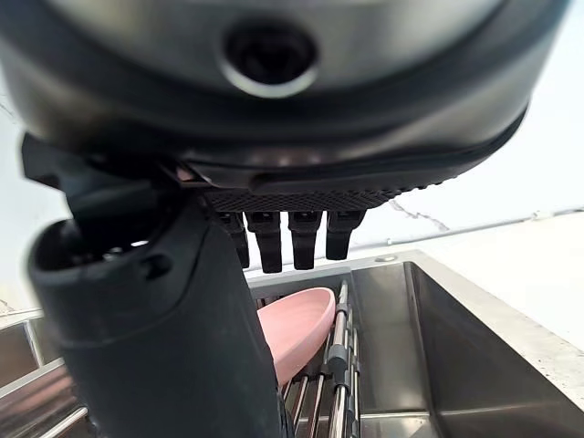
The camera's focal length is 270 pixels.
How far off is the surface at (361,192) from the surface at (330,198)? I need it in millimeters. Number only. 9
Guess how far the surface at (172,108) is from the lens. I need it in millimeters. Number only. 49
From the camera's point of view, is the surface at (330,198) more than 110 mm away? No.
